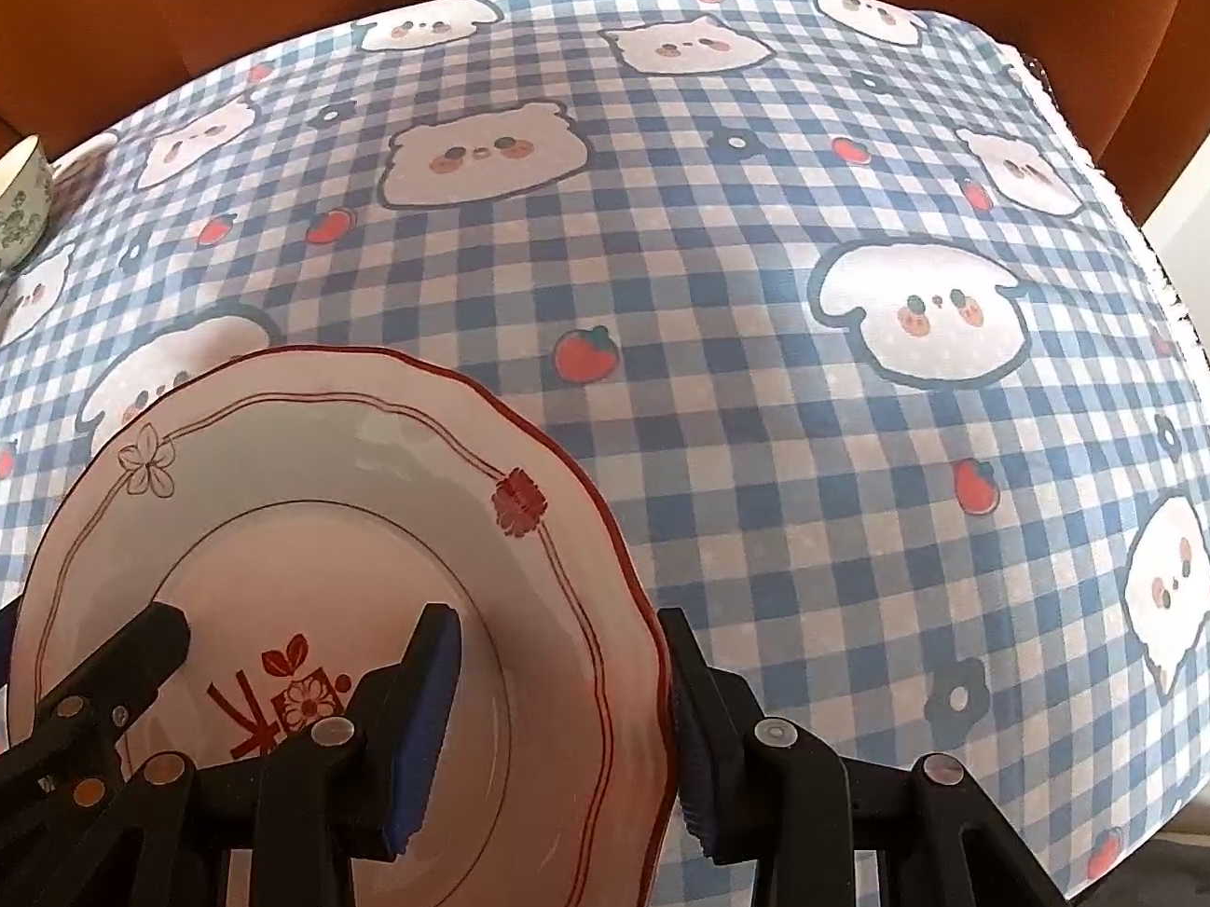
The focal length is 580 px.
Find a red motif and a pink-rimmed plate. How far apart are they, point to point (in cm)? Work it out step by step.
Red motif: at (521, 501), depth ≈ 11.4 cm
Pink-rimmed plate: at (299, 498), depth ≈ 14.0 cm
Gap in the image plane ≈ 6.0 cm
Depth gap = 14.0 − 11.4 = 2.6 cm
Total distance = √(gap in the image plane² + depth gap²) = √(6.0² + 2.6²) = 6.5 cm
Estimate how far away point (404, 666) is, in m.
0.097
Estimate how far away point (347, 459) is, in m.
0.134
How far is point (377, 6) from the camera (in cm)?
31.4
